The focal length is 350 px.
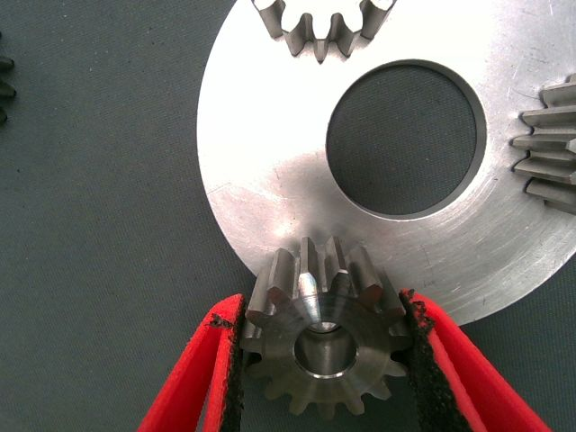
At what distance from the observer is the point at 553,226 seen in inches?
4.46

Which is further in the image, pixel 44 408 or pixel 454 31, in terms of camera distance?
pixel 44 408

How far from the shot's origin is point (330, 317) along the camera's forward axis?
0.080 meters

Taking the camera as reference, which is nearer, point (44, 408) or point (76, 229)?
point (76, 229)

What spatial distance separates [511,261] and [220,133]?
108 mm

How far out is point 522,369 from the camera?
13.9 centimetres

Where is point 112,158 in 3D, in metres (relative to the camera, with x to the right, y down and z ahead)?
(-0.067, -0.019, 0.127)

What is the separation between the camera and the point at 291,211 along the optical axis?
0.120m

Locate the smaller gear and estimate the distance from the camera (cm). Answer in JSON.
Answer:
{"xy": [324, 346], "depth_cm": 8.9}

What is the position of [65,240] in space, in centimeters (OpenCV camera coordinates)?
(-9.1, 1.2, 13.6)

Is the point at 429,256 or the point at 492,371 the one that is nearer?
the point at 492,371

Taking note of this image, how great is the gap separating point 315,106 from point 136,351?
4.87 inches

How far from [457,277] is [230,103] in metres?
0.098

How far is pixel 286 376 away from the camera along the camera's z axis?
0.084 meters

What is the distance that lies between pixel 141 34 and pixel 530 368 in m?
0.194

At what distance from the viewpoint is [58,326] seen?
0.146 meters

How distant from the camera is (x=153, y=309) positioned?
5.51 inches

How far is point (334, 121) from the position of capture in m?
0.117
